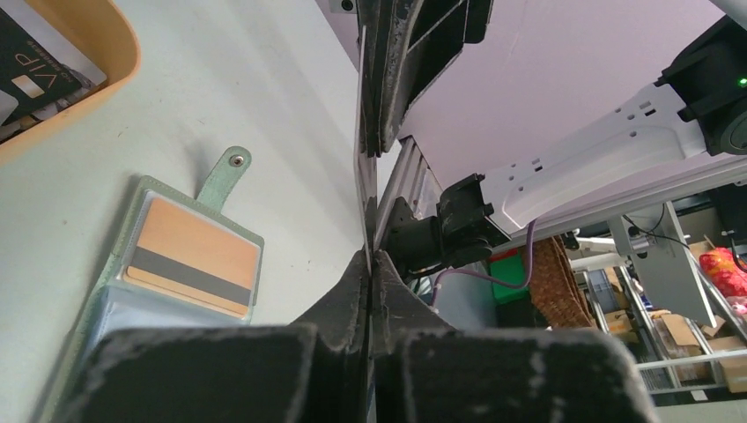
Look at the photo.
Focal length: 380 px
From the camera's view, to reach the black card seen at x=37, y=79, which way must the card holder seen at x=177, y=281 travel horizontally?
left
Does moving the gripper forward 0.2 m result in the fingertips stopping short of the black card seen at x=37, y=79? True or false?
false
